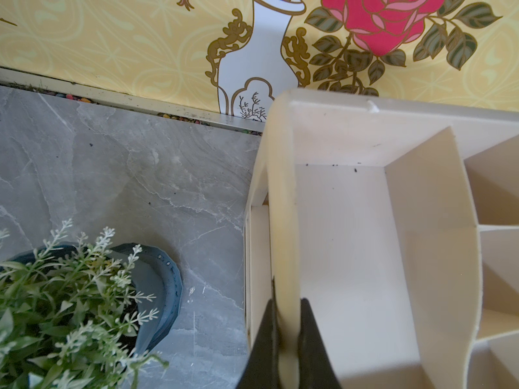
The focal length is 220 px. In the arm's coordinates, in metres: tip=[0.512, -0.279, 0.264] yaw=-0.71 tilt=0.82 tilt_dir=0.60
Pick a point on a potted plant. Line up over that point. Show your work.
Potted plant: at (64, 305)
Going straight down, the gripper lands at: (241, 278)
Error right in the picture ≈ -0.132 m
Error up in the picture ≈ -0.006 m
Picture right, in the arm's axes = (cos(yaw), sin(yaw)) = (cos(-0.71), sin(-0.71)) = (0.758, -0.652)
Picture up, in the arm's axes = (-sin(yaw), cos(yaw)) = (0.652, 0.758)
Move = error right * picture right + error up * picture up = -0.132 * (0.758, -0.652) + (-0.006) * (0.652, 0.758) = (-0.104, 0.082) m
Target = tip + move = (0.512, -0.279) + (-0.104, 0.082) = (0.408, -0.197) m
Distance to move = sqrt((-0.104)^2 + 0.082^2) = 0.132 m
Lined up already (within 0.02 m)? 0.132 >= 0.02, so no
